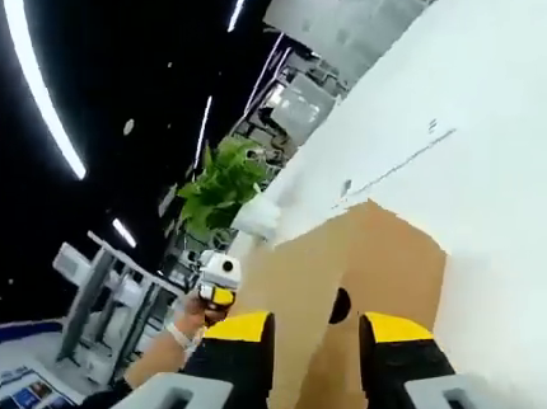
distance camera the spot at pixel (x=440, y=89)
31.0 centimetres

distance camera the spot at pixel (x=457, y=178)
21.5 centimetres

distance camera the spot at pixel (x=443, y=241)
19.9 centimetres

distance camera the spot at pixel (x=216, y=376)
6.6 centimetres

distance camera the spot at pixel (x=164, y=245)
502.0 centimetres

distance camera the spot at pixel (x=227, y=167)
80.0 centimetres

